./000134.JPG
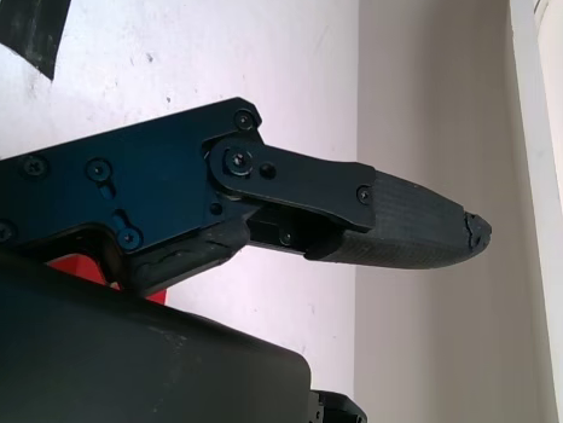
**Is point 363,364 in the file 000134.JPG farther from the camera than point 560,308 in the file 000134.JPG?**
yes

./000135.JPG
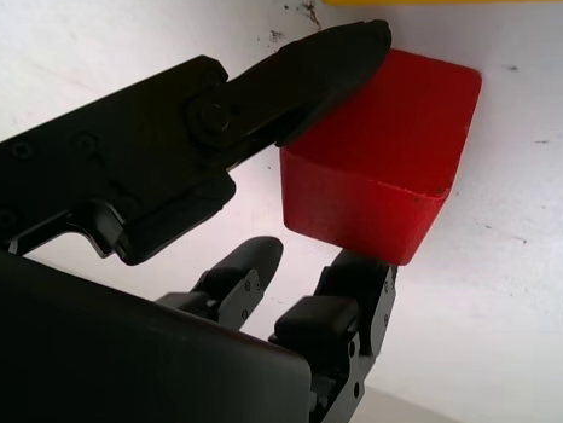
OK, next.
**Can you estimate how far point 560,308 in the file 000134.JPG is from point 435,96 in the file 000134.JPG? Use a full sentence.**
A string stretched from point 435,96 in the file 000134.JPG to point 560,308 in the file 000134.JPG would measure 51.2 centimetres.

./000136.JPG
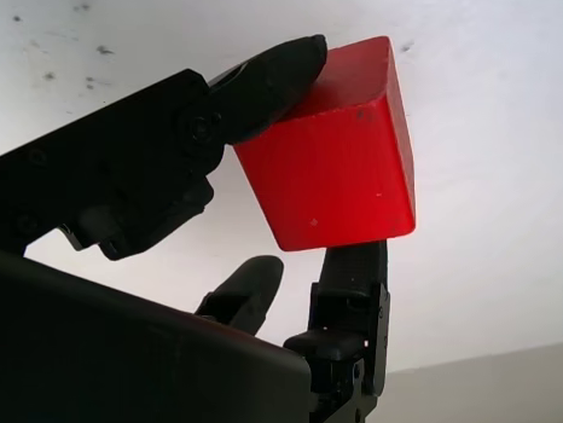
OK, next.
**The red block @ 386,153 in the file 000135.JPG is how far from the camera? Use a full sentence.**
The depth at the red block @ 386,153 in the file 000135.JPG is 12.4 centimetres.

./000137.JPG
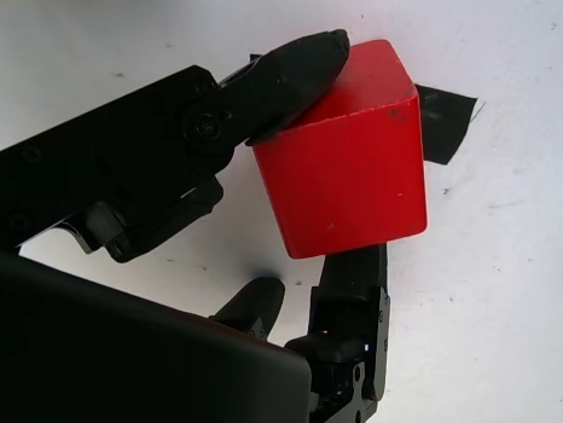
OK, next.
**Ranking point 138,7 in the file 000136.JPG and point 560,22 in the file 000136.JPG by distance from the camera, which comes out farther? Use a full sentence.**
Of the two, point 138,7 in the file 000136.JPG and point 560,22 in the file 000136.JPG, the farther is point 560,22 in the file 000136.JPG.

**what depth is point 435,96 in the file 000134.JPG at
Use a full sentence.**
Point 435,96 in the file 000134.JPG lies at roughly 98.8 centimetres from the camera.

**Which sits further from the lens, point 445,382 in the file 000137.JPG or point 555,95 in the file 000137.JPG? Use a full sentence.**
Comparing how far point 555,95 in the file 000137.JPG and point 445,382 in the file 000137.JPG are from the camera, the farther is point 445,382 in the file 000137.JPG.

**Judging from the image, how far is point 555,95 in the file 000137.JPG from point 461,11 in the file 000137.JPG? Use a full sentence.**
The distance from point 555,95 in the file 000137.JPG to point 461,11 in the file 000137.JPG is 5.4 centimetres.

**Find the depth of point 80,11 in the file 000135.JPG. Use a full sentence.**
The estimated depth of point 80,11 in the file 000135.JPG from the camera is 18.8 centimetres.

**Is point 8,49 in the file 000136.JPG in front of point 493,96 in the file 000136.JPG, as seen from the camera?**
yes

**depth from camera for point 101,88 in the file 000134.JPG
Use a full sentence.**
The camera is separated from point 101,88 in the file 000134.JPG by 23.5 centimetres.

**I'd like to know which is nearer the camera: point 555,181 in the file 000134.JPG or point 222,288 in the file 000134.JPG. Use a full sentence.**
Between point 555,181 in the file 000134.JPG and point 222,288 in the file 000134.JPG, the lens is nearest to point 222,288 in the file 000134.JPG.

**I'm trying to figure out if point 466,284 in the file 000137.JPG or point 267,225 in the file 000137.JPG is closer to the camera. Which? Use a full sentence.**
The nearer to the camera, of point 466,284 in the file 000137.JPG and point 267,225 in the file 000137.JPG, is point 267,225 in the file 000137.JPG.

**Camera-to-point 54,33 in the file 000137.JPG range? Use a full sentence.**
The photo places point 54,33 in the file 000137.JPG at a depth of 15.7 centimetres.

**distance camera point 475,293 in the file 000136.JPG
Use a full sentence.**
In camera coordinates, point 475,293 in the file 000136.JPG has a depth of 53.2 centimetres.

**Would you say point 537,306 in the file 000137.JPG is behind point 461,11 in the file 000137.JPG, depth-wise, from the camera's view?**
yes

